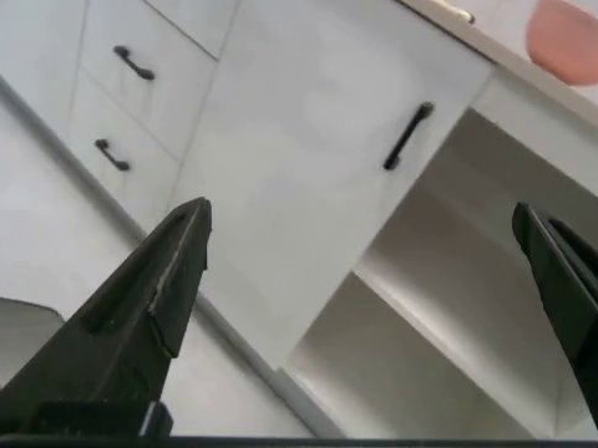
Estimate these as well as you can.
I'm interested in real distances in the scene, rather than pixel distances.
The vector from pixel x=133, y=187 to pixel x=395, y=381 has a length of 691 millimetres.
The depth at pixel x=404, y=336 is 926 millimetres.
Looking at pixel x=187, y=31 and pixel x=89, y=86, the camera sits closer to pixel x=187, y=31.
